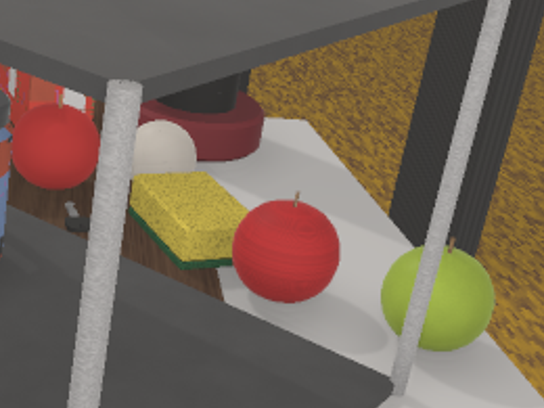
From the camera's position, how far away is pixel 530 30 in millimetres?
2532

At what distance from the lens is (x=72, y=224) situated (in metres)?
0.833

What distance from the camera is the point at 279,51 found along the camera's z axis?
43.0 centimetres

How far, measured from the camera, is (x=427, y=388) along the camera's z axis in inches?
28.46

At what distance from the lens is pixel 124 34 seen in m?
0.402
